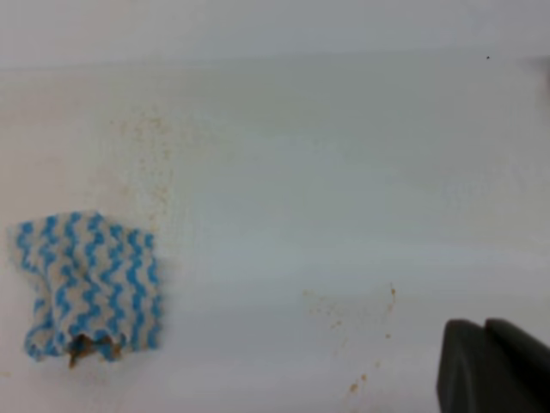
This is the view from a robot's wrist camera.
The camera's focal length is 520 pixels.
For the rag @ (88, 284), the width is 0.071 m.
